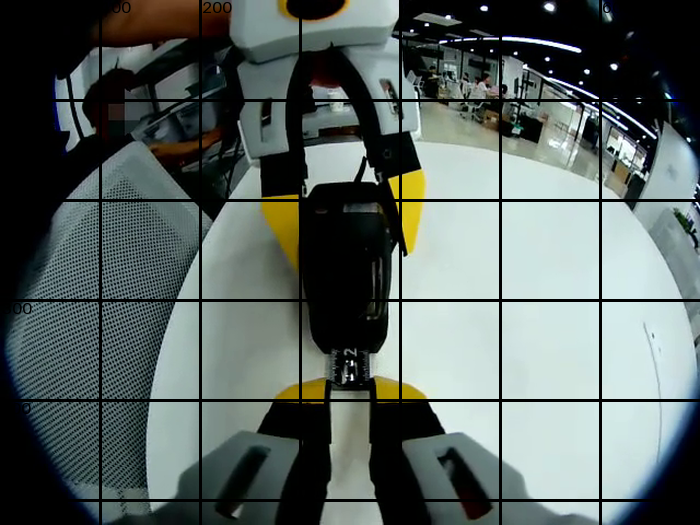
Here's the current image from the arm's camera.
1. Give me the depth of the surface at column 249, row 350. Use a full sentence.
In camera coordinates, the surface at column 249, row 350 has a depth of 5.8 inches.
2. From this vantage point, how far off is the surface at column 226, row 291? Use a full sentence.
The z-distance from the camera to the surface at column 226, row 291 is 7.2 inches.
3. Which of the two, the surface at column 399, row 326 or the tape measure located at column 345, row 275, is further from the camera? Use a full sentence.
Of the surface at column 399, row 326 and the tape measure located at column 345, row 275, the one sitting further away is the surface at column 399, row 326.
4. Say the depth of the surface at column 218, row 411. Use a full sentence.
The surface at column 218, row 411 appears at a camera distance of 4.6 inches.
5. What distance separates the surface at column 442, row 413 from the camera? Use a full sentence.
The surface at column 442, row 413 lies at roughly 4.6 inches from the camera.
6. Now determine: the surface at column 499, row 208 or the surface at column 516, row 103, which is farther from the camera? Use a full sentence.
Of the surface at column 499, row 208 and the surface at column 516, row 103, the one with the larger depth is the surface at column 516, row 103.
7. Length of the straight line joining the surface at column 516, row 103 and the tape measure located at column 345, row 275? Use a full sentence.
In the real scene, the surface at column 516, row 103 and the tape measure located at column 345, row 275 are separated by 190.3 inches, point to point.
